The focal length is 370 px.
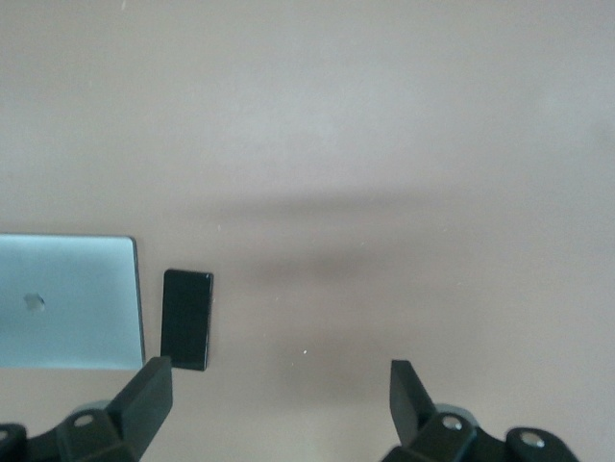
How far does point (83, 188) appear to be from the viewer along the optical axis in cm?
53.4

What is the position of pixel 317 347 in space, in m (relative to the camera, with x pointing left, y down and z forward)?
(-0.012, 0.181, 0.583)

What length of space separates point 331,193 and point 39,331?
0.50m

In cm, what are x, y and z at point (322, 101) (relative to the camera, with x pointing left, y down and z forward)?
(-1.7, -18.0, 51.0)

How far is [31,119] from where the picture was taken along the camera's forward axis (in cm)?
51.6

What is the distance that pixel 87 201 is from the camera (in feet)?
1.77

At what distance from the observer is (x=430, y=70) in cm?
50.1

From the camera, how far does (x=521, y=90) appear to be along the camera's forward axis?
0.51 metres

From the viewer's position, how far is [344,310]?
570 mm

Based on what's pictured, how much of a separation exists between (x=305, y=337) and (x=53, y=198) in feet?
1.40

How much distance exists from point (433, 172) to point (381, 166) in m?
0.08

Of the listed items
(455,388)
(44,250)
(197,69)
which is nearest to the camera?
(197,69)

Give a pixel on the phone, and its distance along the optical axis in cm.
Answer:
[187,319], 56.6 cm

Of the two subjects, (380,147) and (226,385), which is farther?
(226,385)

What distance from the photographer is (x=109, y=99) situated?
0.51 m

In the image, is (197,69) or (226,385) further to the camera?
(226,385)

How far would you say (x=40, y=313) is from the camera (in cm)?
56.4

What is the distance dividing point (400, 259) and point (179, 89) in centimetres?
39.5
